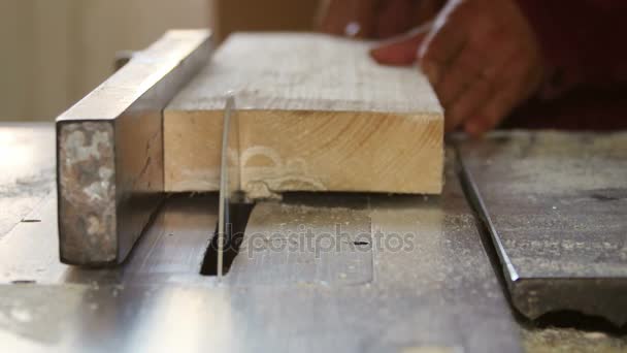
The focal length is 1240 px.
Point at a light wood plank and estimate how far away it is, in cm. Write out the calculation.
Location: (306, 120)
Edges: (166, 111), (442, 126)
Apparent size = sqrt((442 - 166)^2 + (126 - 111)^2) = 276 px
Actual size: about 14.5 cm
Depth = focal length * actual size / apparent size = 1240 * 14.5 / 276 = 65.1 cm
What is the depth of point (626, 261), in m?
0.556
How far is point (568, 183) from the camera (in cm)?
67.2
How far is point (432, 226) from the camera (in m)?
0.618
